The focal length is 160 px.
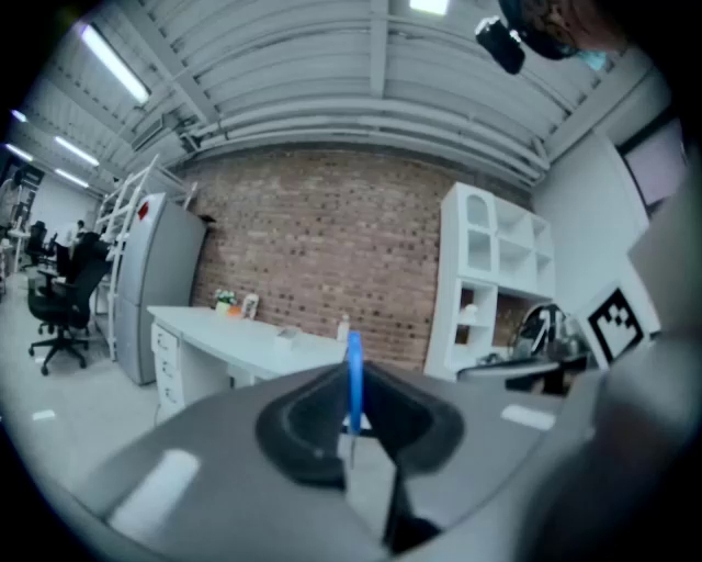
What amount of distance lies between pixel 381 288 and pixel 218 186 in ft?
6.688

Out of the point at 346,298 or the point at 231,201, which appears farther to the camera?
the point at 231,201

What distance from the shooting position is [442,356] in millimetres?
846

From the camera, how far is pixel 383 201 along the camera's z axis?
125.4 centimetres

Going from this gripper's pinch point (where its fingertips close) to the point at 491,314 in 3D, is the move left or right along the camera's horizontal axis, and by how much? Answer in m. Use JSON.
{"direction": "right", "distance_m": 0.840}

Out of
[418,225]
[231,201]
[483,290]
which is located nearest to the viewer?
[483,290]

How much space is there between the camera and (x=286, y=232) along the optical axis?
4.142 ft

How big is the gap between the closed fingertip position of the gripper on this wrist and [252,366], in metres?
0.618

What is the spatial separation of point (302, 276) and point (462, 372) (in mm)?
1181

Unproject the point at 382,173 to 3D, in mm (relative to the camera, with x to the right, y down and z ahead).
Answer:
(267, -940, 1292)

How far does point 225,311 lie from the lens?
3.572ft

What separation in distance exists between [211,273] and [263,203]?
81.5cm

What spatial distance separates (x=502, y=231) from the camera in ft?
3.037

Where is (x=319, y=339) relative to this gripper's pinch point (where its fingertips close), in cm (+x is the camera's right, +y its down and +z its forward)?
(-21.3, 32.4, 90.7)

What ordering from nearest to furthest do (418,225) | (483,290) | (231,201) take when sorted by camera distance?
(483,290) → (418,225) → (231,201)

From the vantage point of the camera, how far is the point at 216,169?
4.750ft

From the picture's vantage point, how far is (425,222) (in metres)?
1.215

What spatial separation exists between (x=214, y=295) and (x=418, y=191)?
6.591 feet

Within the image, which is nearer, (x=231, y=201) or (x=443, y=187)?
(x=443, y=187)

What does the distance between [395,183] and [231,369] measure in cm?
197.8

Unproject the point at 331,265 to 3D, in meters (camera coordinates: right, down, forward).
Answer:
(-0.147, -0.117, 1.205)

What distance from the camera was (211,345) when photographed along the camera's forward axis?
54.1 cm

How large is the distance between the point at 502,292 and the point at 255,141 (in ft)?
9.554

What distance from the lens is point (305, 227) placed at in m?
1.258

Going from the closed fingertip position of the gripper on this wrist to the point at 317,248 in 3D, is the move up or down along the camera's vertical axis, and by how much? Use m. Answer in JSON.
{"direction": "up", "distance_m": 0.300}

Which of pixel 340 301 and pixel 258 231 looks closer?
pixel 340 301

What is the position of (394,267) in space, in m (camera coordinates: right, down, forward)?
(0.310, -0.100, 1.181)
